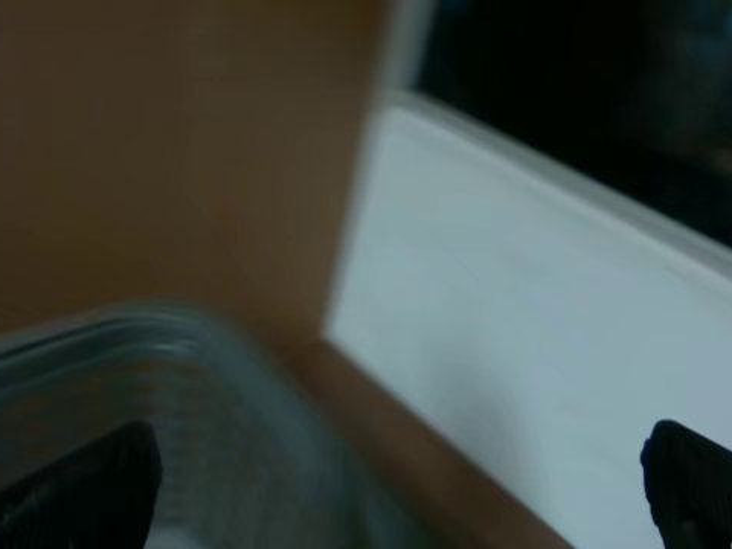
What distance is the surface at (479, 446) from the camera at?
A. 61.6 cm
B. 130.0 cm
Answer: A.
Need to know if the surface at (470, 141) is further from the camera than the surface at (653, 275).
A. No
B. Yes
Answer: B.
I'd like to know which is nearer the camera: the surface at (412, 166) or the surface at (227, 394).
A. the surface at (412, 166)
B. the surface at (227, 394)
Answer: B.
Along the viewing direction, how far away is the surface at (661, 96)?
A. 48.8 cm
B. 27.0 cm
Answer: A.
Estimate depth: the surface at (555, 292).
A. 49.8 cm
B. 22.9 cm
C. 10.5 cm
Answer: A.
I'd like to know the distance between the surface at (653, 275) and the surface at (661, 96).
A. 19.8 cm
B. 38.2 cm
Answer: A.
